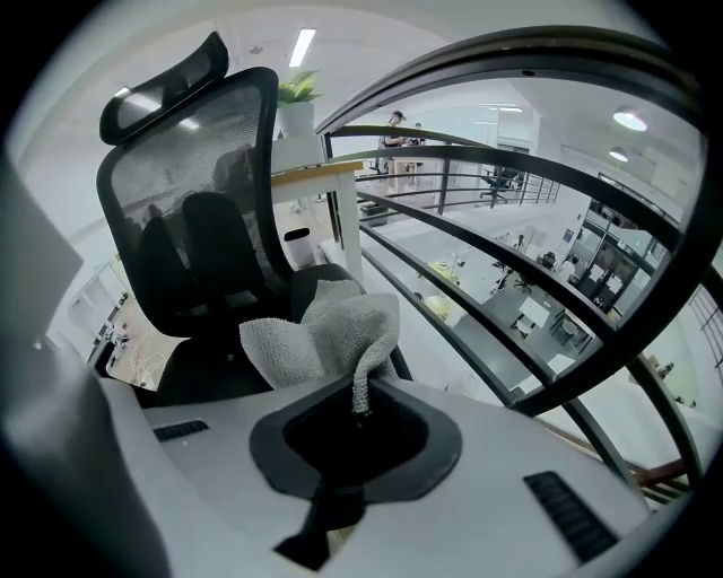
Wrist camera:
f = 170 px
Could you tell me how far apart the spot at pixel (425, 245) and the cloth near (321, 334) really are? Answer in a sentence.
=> That's roughly 167 cm.
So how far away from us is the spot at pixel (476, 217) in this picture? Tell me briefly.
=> 190 cm, roughly.
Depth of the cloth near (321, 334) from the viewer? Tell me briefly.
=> 12 cm, roughly.
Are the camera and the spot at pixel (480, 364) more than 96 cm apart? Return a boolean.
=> false
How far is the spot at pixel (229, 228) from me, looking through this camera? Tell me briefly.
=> 27 cm from the camera.
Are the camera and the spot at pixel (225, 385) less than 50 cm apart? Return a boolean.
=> true
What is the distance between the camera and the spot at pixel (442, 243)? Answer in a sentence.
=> Its depth is about 168 cm.
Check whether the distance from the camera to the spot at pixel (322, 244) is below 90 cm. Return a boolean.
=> false
